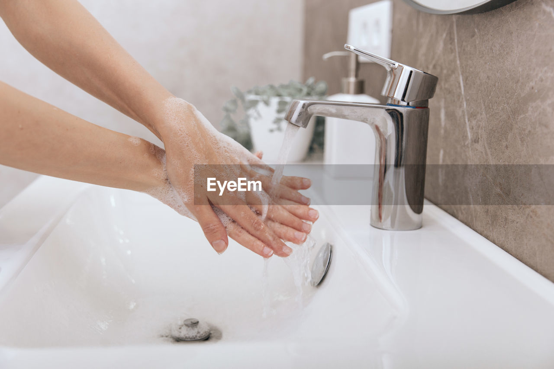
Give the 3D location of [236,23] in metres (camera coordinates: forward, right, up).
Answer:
(1.59, -0.14, 0.56)

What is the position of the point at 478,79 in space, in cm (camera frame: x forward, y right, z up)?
(51, 23, 12)

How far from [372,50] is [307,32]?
2.40 feet

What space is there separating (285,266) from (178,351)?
32cm

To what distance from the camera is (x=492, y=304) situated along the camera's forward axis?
382 millimetres

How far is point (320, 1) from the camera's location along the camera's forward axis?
134 centimetres

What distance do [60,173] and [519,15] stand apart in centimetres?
47

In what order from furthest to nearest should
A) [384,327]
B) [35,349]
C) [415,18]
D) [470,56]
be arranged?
[415,18] → [470,56] → [384,327] → [35,349]

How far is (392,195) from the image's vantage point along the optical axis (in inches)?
20.9

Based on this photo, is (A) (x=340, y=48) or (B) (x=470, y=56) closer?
(B) (x=470, y=56)

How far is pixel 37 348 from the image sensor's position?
321mm

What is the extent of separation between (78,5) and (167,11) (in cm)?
104

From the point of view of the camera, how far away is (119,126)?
5.35 ft

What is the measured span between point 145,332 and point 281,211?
0.21 m

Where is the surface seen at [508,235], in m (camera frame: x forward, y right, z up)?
(0.46, 0.24, -0.05)

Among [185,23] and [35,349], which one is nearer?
[35,349]

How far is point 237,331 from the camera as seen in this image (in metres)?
0.51

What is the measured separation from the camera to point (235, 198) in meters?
0.55

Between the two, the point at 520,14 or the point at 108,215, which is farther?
the point at 108,215

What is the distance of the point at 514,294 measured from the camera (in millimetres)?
394

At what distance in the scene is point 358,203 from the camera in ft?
2.22

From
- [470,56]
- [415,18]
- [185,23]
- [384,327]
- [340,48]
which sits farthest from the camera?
[185,23]

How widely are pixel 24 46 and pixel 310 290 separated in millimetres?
498
